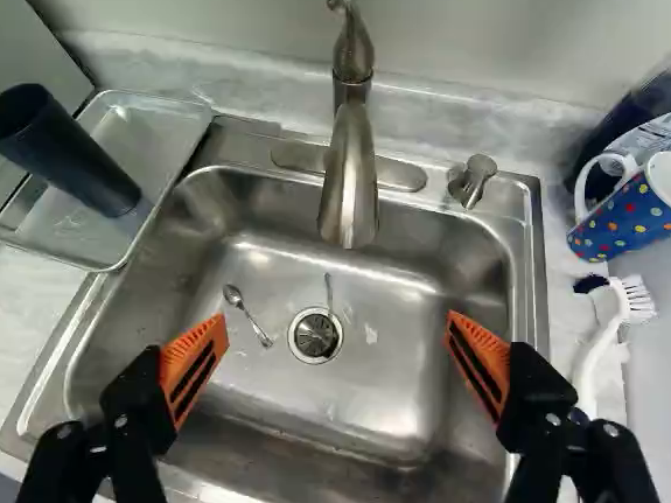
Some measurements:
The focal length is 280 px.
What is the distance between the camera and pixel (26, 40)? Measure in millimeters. About 377mm.
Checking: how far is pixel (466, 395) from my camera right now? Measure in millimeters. About 426mm.
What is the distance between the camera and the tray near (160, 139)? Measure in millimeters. Roughly 490mm from the viewpoint.
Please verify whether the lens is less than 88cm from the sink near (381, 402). Yep.
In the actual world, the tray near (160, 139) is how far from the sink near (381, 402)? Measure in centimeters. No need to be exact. My estimate is 62cm.
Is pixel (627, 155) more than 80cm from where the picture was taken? Nope.
